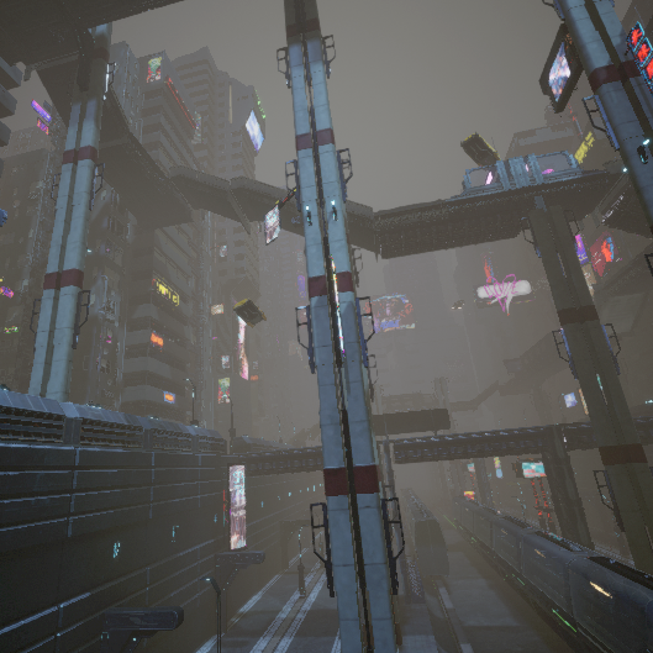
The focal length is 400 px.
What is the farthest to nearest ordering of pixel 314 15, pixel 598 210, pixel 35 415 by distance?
1. pixel 598 210
2. pixel 314 15
3. pixel 35 415

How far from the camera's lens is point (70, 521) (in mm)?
15851

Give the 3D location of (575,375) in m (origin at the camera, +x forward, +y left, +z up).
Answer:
(26.54, -16.11, -3.24)

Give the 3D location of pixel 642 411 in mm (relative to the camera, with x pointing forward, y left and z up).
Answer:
(42710, -32676, -8901)

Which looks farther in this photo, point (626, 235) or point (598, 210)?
point (626, 235)

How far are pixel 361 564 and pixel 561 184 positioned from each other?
104ft

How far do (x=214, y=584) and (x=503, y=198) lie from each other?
3349 cm

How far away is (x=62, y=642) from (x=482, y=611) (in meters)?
29.1

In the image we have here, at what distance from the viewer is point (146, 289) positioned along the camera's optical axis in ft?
140

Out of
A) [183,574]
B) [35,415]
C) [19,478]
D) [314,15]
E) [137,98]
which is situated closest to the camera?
[19,478]

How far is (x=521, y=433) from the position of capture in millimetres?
32338

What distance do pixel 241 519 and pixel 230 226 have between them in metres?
58.3

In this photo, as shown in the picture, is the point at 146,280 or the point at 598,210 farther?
the point at 146,280

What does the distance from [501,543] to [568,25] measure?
38129 mm

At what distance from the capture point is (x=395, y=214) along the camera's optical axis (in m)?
33.8

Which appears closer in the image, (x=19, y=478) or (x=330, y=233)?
(x=19, y=478)

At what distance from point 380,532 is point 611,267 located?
199 ft

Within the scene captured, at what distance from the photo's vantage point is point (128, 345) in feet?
134

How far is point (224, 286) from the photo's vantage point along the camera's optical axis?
72876 mm

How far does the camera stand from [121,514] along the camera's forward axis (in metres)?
18.9

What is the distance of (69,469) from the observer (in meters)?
16.4

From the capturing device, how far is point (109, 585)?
686 inches

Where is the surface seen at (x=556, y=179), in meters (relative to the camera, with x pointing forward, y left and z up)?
(32.80, -18.16, 11.67)
